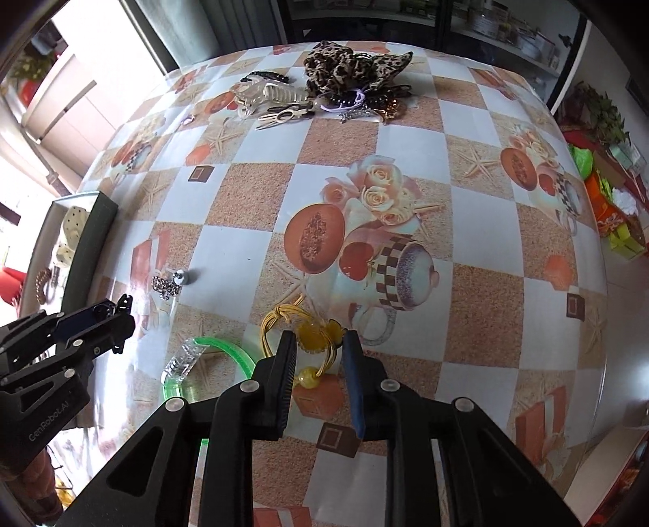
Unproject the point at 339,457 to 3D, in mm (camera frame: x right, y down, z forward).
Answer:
(14, 114, 127)

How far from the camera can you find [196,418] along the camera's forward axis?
6.3 cm

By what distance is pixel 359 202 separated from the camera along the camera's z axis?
6.90 inches

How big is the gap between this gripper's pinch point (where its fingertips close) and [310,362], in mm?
23

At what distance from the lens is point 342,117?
20.4 centimetres

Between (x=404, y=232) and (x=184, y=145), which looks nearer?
(x=404, y=232)

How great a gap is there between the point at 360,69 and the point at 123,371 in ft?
1.186

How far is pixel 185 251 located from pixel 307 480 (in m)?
0.196

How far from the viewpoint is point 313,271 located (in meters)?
0.165

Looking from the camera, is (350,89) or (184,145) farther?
(184,145)

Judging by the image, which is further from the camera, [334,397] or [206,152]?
[206,152]

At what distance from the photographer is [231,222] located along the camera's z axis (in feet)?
0.609

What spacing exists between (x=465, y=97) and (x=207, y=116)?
1.035 ft

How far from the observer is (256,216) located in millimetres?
183

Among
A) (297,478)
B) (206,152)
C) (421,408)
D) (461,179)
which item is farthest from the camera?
(206,152)

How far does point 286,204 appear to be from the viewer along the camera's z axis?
18.3 centimetres

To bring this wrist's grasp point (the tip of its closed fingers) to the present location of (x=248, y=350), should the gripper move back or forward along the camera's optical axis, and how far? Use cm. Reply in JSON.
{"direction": "forward", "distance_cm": 2.6}

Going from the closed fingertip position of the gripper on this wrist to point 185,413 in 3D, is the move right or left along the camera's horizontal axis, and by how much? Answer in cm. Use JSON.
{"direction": "left", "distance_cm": 4.3}

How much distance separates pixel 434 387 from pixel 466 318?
5.0 centimetres

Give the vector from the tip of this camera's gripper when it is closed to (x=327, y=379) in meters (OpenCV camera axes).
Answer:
(0.005, 0.026, 0.014)

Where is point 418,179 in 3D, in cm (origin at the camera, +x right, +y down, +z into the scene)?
(7.9, -7.7, 17.4)

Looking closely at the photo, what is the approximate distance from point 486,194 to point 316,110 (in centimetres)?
17.6

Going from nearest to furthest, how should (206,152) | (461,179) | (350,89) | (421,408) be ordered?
(421,408), (461,179), (350,89), (206,152)

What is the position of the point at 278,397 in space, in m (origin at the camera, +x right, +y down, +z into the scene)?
(-0.013, 0.039, 0.072)

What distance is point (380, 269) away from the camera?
0.159 meters

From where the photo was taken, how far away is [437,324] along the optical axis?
0.143 meters

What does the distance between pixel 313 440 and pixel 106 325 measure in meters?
0.149
